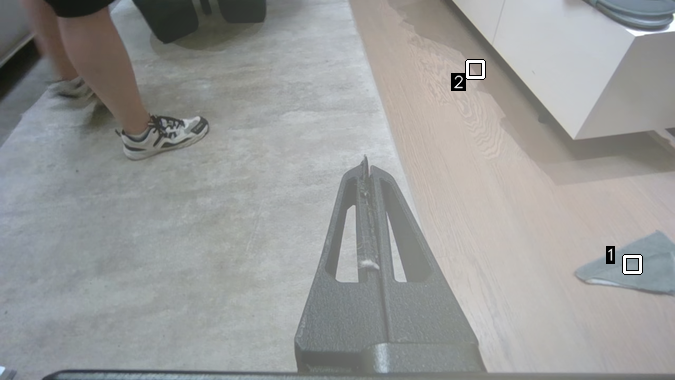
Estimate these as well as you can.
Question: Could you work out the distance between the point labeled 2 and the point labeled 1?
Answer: 0.93 meters

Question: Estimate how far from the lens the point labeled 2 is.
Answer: 1.41 meters

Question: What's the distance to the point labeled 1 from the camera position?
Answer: 0.81 meters

